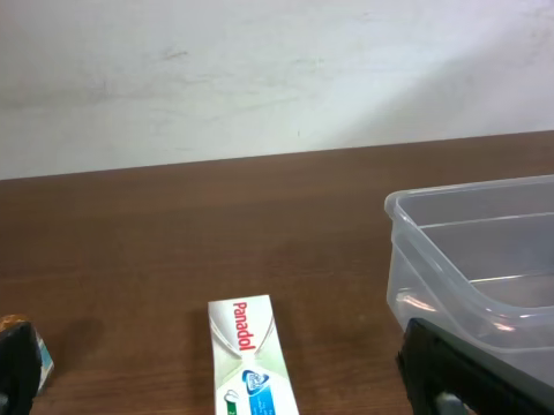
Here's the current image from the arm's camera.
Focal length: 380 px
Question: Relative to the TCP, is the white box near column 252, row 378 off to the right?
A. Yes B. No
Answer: A

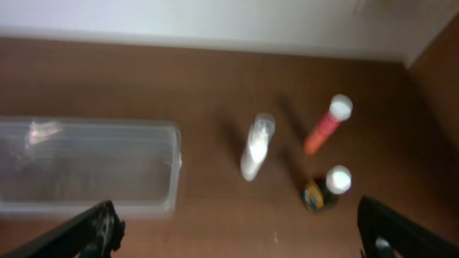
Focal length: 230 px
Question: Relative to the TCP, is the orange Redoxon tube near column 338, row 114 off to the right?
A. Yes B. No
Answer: A

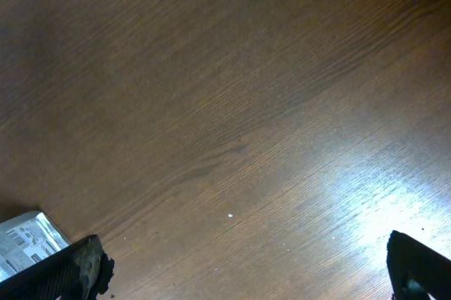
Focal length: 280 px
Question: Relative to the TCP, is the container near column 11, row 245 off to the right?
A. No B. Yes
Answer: A

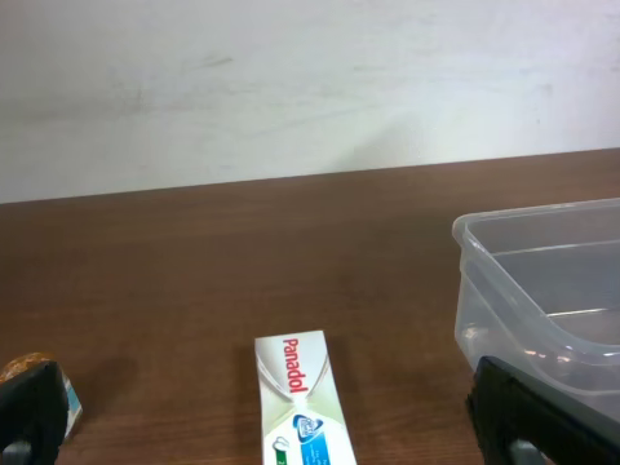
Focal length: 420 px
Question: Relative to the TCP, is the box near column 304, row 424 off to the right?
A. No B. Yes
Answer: B

